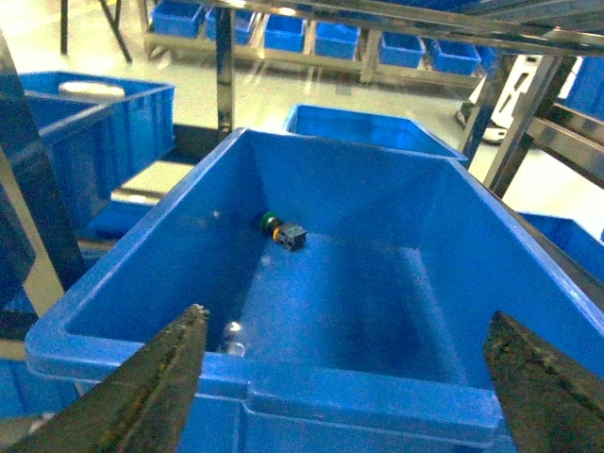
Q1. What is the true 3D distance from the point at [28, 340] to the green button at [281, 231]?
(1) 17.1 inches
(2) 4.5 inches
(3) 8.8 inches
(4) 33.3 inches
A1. (1) 17.1 inches

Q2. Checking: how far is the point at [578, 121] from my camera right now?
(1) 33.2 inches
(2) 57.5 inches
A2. (1) 33.2 inches

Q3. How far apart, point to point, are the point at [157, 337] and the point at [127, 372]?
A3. 0.5 inches.

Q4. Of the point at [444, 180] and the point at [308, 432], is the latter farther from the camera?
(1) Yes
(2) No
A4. (2) No

